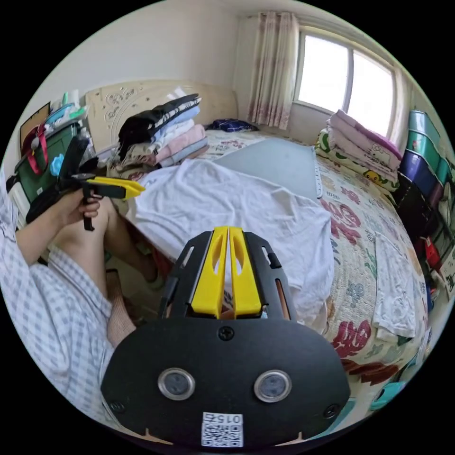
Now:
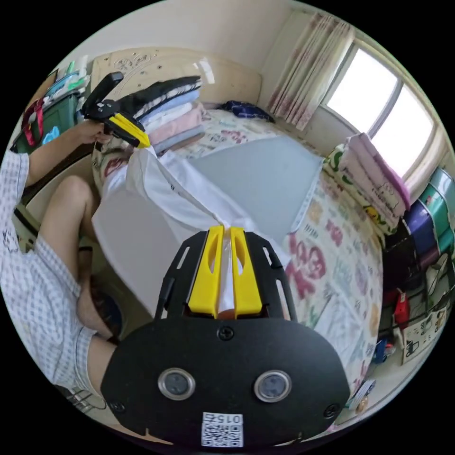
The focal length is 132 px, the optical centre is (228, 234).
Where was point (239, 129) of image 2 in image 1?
[234, 139]
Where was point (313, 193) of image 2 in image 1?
[319, 171]
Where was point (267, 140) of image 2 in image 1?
[261, 142]
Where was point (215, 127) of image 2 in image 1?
[215, 141]
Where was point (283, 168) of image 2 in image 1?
[285, 157]
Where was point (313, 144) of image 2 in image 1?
[299, 138]
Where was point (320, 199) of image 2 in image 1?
[326, 174]
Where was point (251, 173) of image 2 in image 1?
[263, 163]
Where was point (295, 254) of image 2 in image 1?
[331, 212]
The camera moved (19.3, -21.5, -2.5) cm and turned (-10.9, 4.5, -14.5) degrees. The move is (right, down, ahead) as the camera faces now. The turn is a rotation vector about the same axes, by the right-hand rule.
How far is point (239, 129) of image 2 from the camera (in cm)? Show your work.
Match in image 1: (234, 139)
Lens distortion: too large to triangulate
Depth by eye ≈ 128.2 cm
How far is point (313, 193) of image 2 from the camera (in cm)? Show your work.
Match in image 1: (319, 171)
Lens distortion: too large to triangulate
Depth by eye ≈ 99.6 cm
